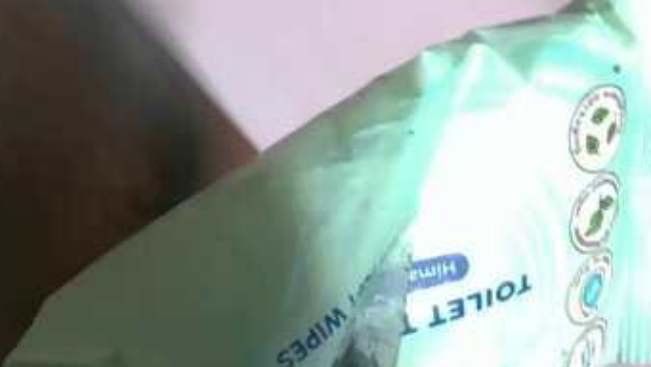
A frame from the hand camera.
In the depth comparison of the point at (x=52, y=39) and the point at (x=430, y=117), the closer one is the point at (x=430, y=117).
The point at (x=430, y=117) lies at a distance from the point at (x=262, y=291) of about 41 millimetres.
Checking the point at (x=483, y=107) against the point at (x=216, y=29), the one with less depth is the point at (x=483, y=107).
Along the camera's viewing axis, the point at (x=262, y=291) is 84 millimetres out.
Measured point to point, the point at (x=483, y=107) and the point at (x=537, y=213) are 23 millimetres apart.
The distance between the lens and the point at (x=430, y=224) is 105 millimetres.
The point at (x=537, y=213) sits 118 millimetres from the camera.
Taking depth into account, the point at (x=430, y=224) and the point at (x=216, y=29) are 579 millimetres apart.
